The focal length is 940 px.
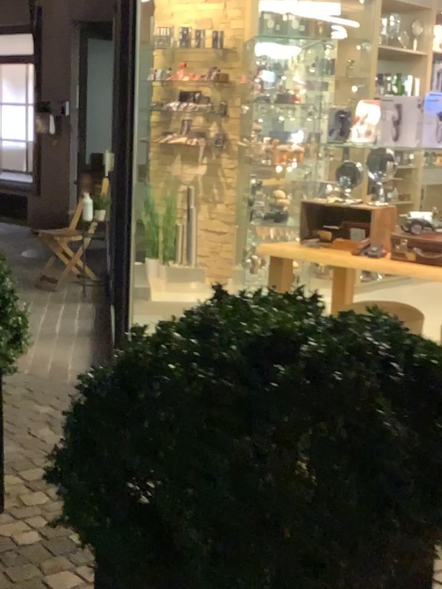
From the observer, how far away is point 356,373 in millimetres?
1609

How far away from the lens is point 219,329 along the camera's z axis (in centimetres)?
175

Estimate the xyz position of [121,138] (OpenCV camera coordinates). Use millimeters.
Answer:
(-475, -745, 4476)

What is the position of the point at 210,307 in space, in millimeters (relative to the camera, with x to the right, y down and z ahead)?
(-20, 24, 1808)

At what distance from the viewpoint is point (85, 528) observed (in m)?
1.60

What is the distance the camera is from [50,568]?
2745 millimetres

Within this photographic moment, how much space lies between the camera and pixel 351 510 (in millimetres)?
1488

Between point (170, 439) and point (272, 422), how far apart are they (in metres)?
0.17

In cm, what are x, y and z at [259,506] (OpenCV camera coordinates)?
(6, 33, 147)

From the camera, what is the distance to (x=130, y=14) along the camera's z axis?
4.40m

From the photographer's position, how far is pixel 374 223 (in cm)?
449

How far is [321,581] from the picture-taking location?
4.89ft

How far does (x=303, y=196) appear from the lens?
4751 mm
